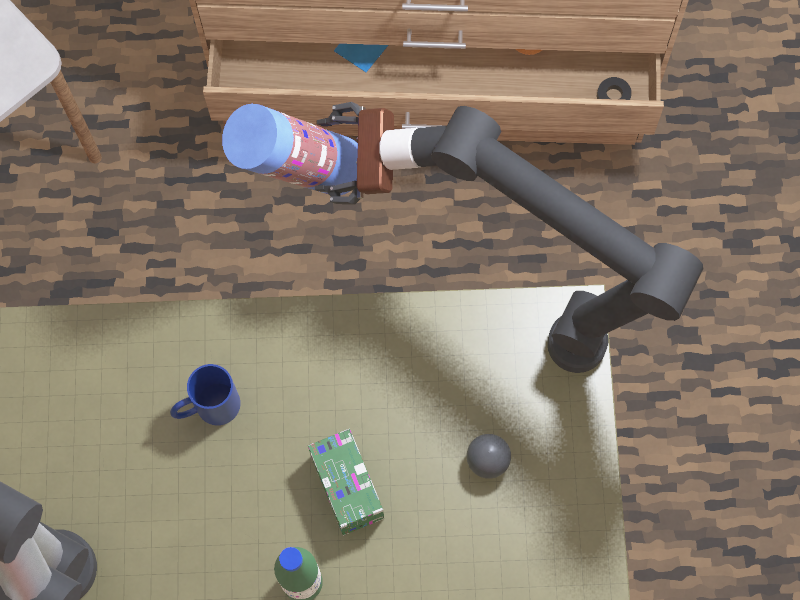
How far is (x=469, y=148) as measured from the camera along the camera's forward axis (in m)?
2.116

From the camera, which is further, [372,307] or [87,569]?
[372,307]

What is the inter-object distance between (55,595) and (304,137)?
2.253 ft

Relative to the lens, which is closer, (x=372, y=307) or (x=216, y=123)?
(x=372, y=307)

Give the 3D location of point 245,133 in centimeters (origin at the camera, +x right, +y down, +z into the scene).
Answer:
(-20.6, -22.3, 213.8)

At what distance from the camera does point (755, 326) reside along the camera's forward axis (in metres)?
3.349

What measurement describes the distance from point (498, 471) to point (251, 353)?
0.426m

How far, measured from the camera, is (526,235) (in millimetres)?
3416

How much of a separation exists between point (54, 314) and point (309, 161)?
1.817 feet

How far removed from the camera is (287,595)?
2335 millimetres

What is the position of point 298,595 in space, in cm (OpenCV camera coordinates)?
(-14.4, 42.0, 227.5)

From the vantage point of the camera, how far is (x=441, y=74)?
3.198 m

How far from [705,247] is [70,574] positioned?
167.4cm

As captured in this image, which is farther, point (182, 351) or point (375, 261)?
point (375, 261)

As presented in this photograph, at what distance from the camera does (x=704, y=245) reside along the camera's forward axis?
11.171 feet

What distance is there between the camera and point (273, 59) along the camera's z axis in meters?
3.212

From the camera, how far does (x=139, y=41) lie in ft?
11.698
